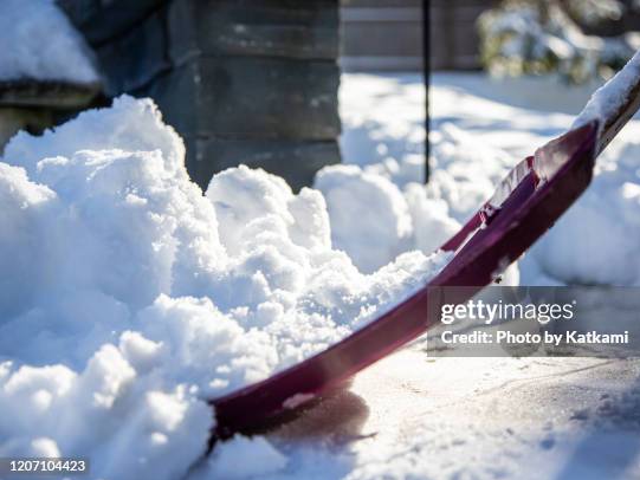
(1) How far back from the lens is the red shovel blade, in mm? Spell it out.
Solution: Nine hundred forty-five millimetres
